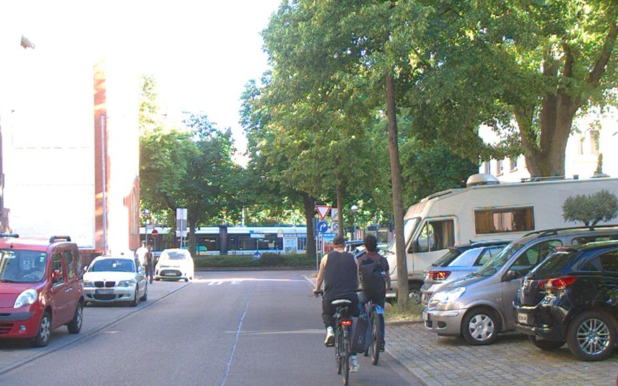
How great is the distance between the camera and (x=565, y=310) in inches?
467

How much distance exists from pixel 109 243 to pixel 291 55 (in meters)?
26.7

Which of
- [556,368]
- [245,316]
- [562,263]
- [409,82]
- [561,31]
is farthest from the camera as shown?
[245,316]

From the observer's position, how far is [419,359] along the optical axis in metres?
13.3

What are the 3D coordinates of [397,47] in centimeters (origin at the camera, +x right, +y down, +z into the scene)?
(165, -258, 1726)

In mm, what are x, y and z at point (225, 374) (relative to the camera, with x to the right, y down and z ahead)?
(-1073, 2240, 11741)

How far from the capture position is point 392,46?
1715 cm

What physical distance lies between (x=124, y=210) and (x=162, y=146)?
7594 mm

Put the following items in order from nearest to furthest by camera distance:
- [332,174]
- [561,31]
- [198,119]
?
[561,31] < [332,174] < [198,119]

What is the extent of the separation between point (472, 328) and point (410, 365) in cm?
197

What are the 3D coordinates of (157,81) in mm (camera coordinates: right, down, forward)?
(-9221, -6483, 56097)

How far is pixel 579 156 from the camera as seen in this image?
42.0 metres

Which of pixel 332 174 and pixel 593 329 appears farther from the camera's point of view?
pixel 332 174

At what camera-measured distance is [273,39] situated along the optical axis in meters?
19.3

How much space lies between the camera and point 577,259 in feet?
40.1

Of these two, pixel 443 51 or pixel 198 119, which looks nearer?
pixel 443 51

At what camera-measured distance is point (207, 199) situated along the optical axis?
220ft

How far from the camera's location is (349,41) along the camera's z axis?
20626 mm

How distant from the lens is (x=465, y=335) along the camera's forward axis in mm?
14455

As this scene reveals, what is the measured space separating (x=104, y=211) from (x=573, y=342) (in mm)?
34355

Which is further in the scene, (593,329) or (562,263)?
(562,263)

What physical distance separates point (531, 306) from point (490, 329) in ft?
6.52

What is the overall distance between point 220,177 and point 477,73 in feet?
152
